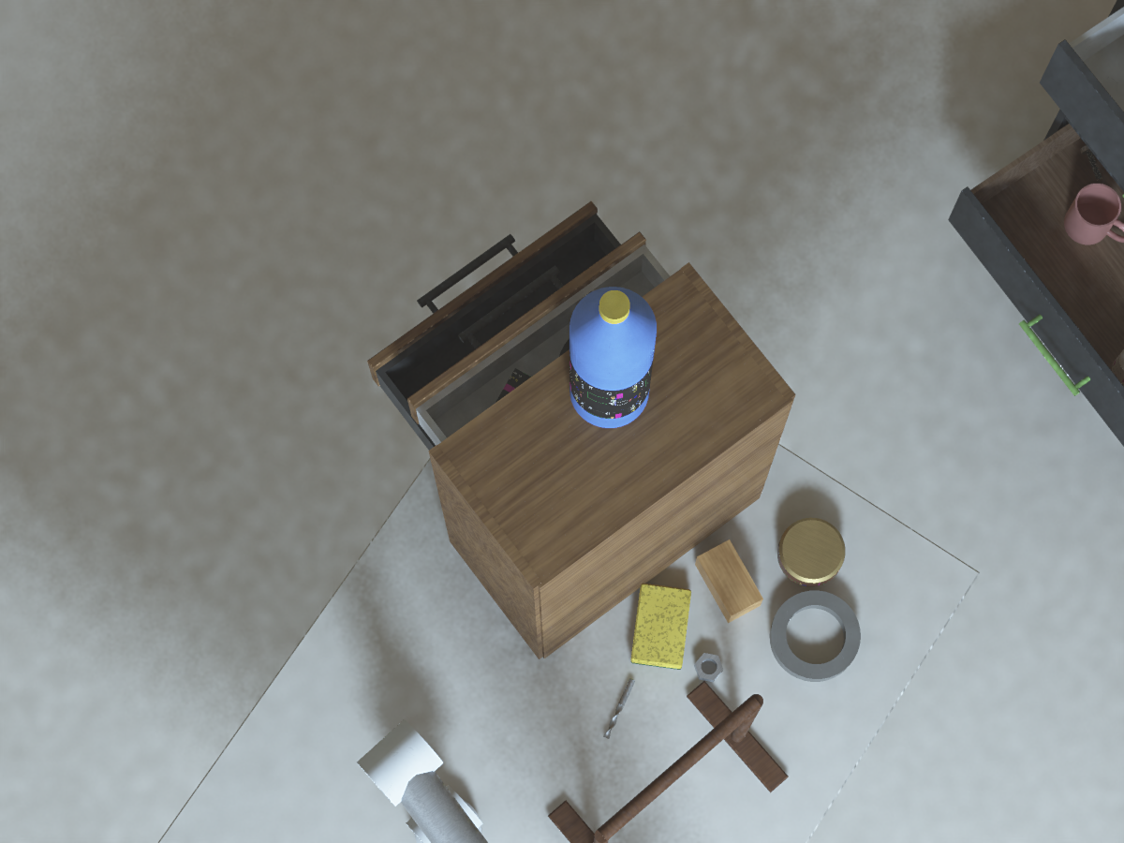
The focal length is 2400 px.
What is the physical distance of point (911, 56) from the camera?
13.339 ft

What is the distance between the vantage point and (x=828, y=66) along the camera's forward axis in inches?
159.89

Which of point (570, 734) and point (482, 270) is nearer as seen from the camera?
point (570, 734)

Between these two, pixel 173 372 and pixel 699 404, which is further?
pixel 173 372

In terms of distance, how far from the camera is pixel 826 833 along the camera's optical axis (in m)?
3.736

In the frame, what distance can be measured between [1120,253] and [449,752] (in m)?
1.457

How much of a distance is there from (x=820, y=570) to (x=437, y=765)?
0.695 meters

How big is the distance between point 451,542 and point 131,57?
1.383m

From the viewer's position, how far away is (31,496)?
3.876m

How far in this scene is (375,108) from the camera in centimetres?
404.5

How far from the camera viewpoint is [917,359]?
3.930 m

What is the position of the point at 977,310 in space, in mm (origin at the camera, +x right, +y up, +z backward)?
(685, 183, -3951)

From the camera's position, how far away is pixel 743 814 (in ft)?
9.855

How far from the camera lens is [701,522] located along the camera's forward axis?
294.8cm

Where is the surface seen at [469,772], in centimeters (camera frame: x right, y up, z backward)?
(-11.6, -44.2, -301.8)

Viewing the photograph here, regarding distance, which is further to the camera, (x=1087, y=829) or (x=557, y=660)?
(x=1087, y=829)

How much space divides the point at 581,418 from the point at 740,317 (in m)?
1.355

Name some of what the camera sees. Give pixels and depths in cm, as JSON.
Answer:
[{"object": "sponge", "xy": [660, 626], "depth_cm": 304.0}]
